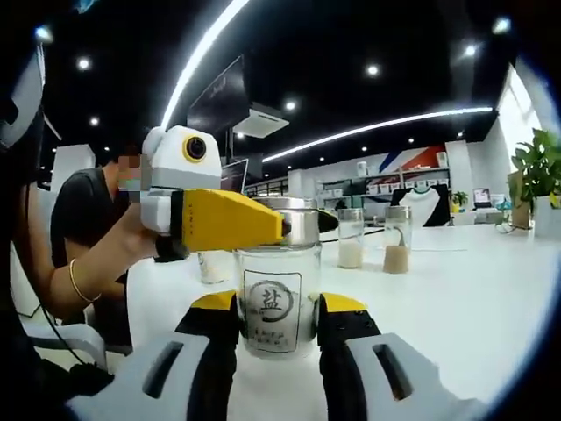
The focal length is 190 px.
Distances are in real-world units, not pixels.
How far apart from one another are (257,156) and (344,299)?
7.325 feet

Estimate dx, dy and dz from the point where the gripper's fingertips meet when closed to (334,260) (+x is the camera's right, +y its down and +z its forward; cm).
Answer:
(12.4, 6.7, 29.1)

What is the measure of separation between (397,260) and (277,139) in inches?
191.01

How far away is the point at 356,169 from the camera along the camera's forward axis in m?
5.263

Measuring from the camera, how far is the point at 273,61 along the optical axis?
1.963 meters

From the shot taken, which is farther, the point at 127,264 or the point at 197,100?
the point at 197,100

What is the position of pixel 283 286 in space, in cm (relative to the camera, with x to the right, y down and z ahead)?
(0.2, 3.7, 8.3)

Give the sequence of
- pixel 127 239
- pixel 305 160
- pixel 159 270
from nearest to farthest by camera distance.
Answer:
pixel 127 239 → pixel 159 270 → pixel 305 160

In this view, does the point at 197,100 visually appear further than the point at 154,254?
Yes

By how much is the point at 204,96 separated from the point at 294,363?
3.759 feet

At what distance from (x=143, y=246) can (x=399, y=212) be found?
368 mm

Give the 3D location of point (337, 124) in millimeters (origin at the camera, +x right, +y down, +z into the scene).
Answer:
(1411, -2020, 3887)

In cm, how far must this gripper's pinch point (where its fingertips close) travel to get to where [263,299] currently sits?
4.8

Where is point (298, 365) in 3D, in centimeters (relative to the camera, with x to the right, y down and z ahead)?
(1.6, 12.4, 10.8)

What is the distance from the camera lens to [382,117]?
331.9 centimetres

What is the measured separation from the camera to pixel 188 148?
0.148 m

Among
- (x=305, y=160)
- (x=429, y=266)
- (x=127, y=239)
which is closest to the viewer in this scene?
(x=127, y=239)

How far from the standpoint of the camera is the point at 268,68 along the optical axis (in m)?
2.106

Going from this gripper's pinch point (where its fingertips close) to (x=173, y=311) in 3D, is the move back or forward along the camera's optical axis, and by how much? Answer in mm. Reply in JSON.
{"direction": "forward", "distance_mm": 57}

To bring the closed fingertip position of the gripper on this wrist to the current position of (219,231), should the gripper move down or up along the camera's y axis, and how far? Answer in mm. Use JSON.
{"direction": "up", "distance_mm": 48}

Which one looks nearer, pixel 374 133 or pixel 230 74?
pixel 230 74

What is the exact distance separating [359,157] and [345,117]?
1.998 metres

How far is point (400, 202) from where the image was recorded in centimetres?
108.3

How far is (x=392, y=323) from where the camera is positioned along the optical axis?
0.140 m

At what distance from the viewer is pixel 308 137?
458.3 centimetres

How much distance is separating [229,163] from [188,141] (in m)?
0.810

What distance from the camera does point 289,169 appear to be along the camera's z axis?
6195 mm
